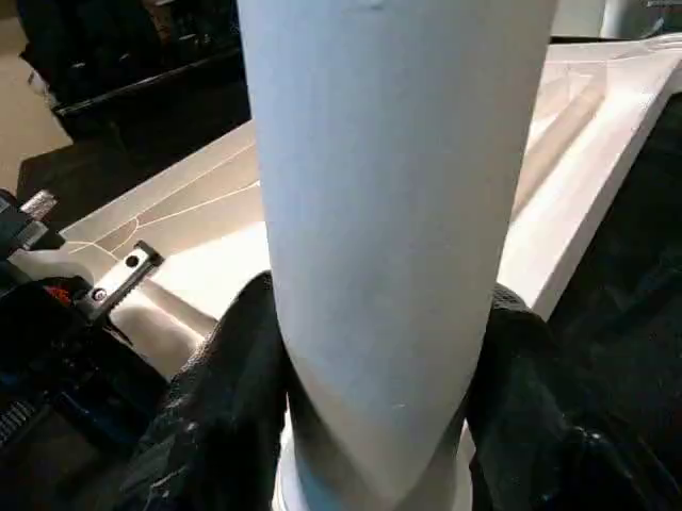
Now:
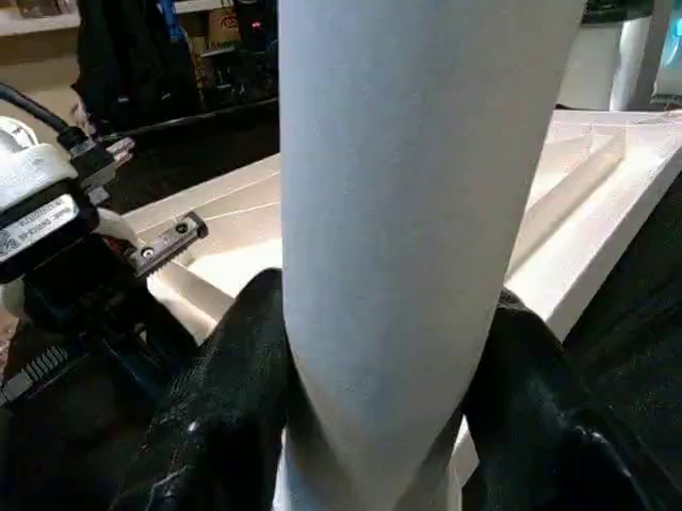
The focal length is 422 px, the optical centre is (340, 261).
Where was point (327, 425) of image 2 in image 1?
moved
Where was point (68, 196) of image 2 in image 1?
out of view
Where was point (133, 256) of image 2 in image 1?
[84, 299]
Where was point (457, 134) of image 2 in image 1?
out of view
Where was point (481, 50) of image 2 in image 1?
out of view
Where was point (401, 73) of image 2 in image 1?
out of view
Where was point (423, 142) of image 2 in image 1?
out of view
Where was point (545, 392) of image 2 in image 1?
on the gripper
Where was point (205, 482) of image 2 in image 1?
on the gripper
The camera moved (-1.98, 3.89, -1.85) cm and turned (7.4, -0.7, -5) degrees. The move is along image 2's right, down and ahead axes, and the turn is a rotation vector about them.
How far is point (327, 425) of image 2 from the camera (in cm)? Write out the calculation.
Match in image 1: it moved, so can't triangulate
Estimated depth ≈ 7.1 cm
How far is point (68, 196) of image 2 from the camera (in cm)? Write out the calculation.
Match in image 1: out of view, so can't triangulate
Estimated depth ≈ 17.5 cm
